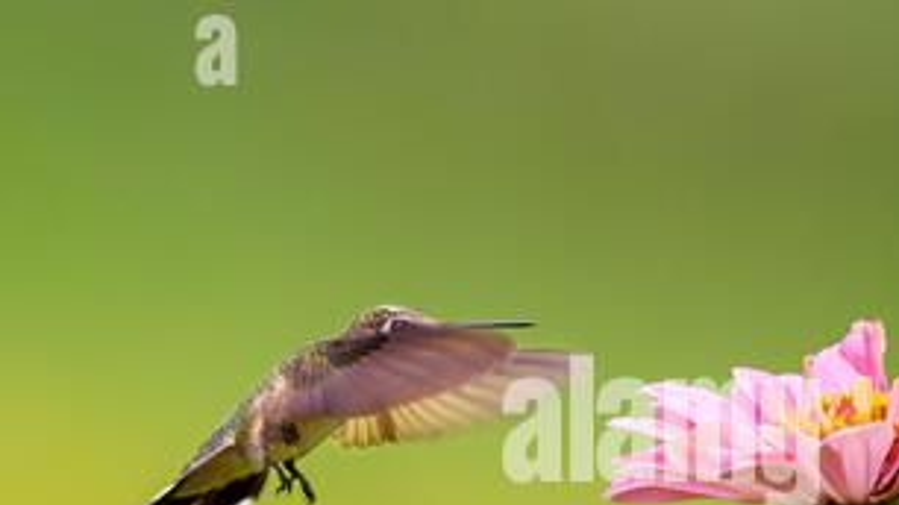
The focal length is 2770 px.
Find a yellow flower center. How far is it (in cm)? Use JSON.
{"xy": [844, 409], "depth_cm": 52.3}
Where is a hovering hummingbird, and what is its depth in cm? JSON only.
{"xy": [354, 403], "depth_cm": 59.0}
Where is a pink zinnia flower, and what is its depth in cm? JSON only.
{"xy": [838, 427], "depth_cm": 52.0}
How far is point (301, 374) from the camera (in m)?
0.617
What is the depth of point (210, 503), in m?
0.658
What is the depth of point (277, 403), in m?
0.616
